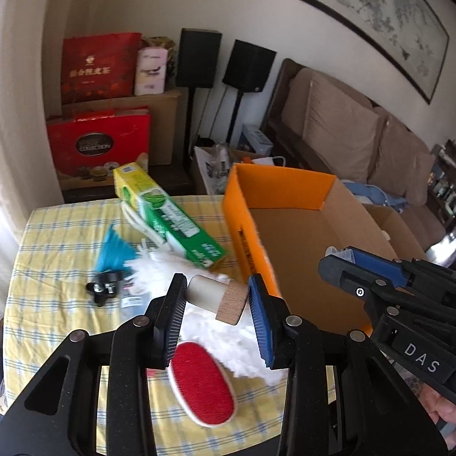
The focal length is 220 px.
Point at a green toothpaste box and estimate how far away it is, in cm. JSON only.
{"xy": [135, 187], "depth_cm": 31.1}
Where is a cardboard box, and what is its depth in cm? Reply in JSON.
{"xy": [285, 215], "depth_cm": 42.2}
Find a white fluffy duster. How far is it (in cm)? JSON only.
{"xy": [232, 345], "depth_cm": 16.7}
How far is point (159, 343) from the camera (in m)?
0.071
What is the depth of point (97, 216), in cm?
32.8
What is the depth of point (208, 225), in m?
0.368
